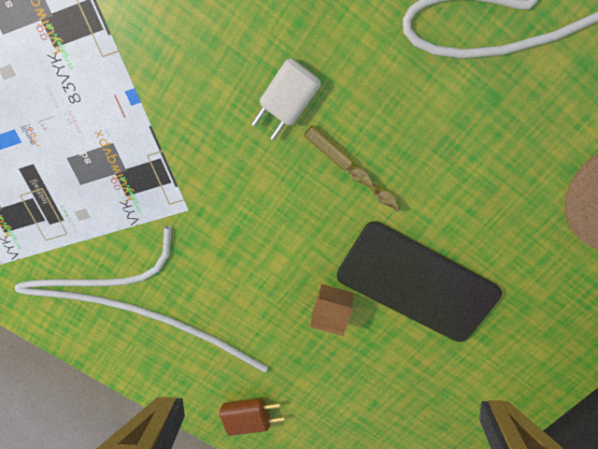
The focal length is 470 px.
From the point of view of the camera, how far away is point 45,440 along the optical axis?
604 millimetres

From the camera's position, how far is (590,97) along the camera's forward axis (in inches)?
14.34

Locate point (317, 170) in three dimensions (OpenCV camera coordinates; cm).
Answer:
(1.6, -4.7, 41.4)

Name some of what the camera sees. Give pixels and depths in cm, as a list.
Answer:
- block (332, 310): 43.3 cm
- phone (418, 282): 43.4 cm
- charger (288, 94): 37.6 cm
- plug (248, 416): 50.3 cm

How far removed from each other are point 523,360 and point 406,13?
0.348 meters

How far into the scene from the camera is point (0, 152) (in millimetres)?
444

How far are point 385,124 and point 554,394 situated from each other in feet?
1.091

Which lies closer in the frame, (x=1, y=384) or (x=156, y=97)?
(x=156, y=97)

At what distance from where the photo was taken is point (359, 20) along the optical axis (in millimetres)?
365

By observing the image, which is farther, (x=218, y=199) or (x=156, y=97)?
(x=218, y=199)

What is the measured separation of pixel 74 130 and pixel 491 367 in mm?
457

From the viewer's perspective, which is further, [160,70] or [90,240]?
[90,240]

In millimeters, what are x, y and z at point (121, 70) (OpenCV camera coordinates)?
(-147, -128, 402)

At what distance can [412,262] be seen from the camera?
0.427m

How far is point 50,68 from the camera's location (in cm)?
40.9

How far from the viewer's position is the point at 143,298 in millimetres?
486

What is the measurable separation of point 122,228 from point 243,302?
135mm

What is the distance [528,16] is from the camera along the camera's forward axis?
349 mm
